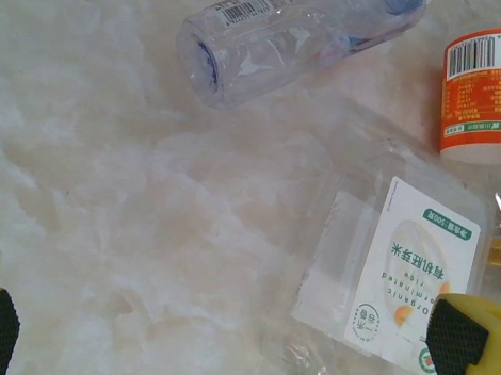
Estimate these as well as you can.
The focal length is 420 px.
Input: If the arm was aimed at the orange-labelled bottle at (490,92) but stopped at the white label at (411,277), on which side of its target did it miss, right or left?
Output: left
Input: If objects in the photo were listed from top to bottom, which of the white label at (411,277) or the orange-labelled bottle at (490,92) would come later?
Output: the white label
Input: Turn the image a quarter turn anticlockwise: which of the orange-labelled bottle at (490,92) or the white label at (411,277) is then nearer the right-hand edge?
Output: the white label
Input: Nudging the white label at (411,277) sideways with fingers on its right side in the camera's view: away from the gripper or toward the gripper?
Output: toward the gripper
